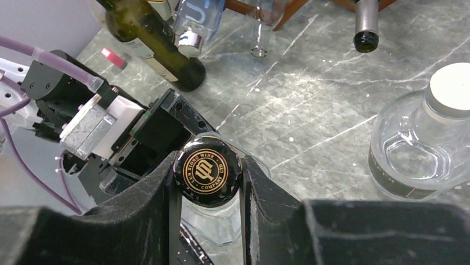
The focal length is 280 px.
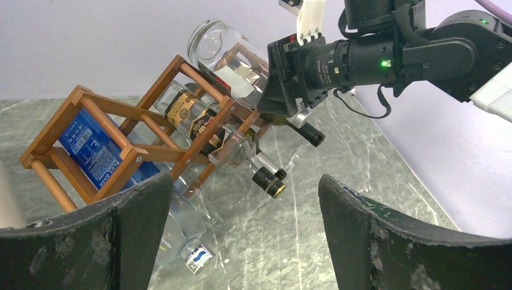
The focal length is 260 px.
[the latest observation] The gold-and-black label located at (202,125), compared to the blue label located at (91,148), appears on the right side in the image.
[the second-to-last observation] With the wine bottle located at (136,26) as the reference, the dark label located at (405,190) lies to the right in the picture.
